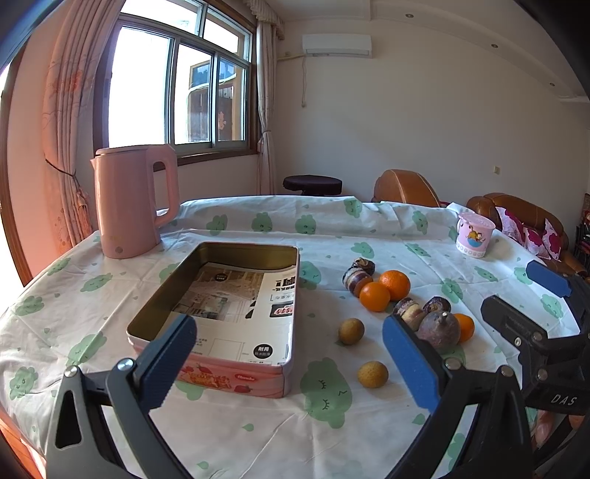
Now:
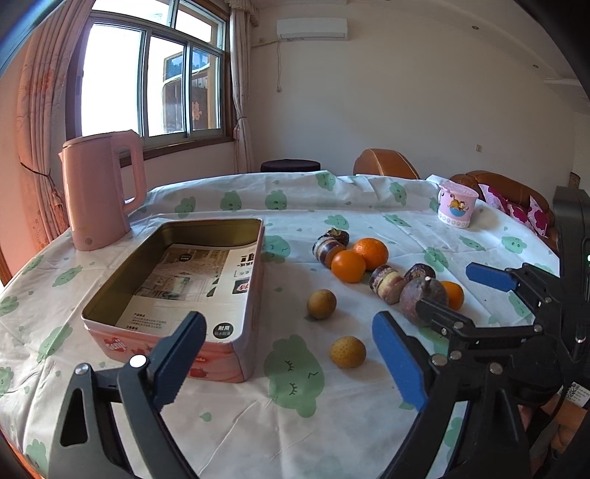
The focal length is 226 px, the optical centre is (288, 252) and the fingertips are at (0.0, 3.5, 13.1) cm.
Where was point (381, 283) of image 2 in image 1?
[403, 314]
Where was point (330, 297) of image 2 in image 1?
[359, 326]
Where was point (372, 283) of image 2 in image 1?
[395, 314]
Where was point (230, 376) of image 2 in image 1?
[271, 393]
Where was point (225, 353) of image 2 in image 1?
[274, 374]
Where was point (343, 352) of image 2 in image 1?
[370, 374]
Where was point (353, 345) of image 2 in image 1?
[379, 369]
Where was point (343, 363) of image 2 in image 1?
[368, 384]
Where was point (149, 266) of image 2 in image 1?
[186, 283]
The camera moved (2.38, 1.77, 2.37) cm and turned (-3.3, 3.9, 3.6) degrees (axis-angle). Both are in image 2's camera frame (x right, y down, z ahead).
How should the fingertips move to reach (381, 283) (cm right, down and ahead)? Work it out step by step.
In image 1: (403, 314)
Lens distortion: too large to triangulate
Estimated depth ≈ 21.3 cm
Right of the camera ≈ 9.3 cm
Down from the camera ≈ 3.2 cm
From the fingertips = (right, down, depth) - fingertips = (9.3, 3.2, 21.3) - (0.0, 3.5, 13.1) = (9.3, -0.3, 8.2) cm
Would the fingertips close on that exact spot? no
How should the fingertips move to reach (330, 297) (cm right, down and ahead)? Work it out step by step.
In image 1: (359, 326)
Lens distortion: too large to triangulate
Estimated depth ≈ 19.8 cm
Right of the camera ≈ 3.7 cm
Down from the camera ≈ 4.1 cm
From the fingertips = (right, down, depth) - fingertips = (3.7, 4.1, 19.8) - (0.0, 3.5, 13.1) = (3.7, 0.6, 6.7) cm
Would the fingertips close on that exact spot? no
